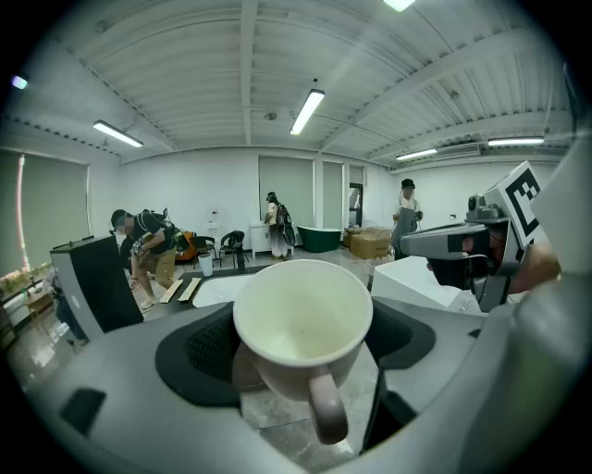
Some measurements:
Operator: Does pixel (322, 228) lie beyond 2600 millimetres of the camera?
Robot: Yes.
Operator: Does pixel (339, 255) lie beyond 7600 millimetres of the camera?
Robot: No.
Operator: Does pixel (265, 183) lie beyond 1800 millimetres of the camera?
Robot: Yes.
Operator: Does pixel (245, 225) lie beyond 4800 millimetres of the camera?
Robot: No.
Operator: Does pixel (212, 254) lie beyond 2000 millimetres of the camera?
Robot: Yes.
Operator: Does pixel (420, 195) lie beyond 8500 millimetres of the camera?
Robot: No.
